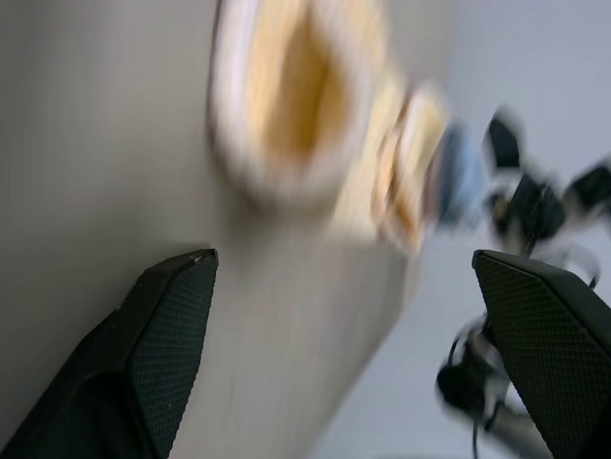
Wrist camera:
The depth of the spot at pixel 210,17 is 0.09 m.
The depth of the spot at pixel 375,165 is 0.23 m.
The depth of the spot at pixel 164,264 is 0.08 m.
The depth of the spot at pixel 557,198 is 0.33 m.
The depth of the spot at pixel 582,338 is 0.06 m.
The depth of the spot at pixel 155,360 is 0.07 m.
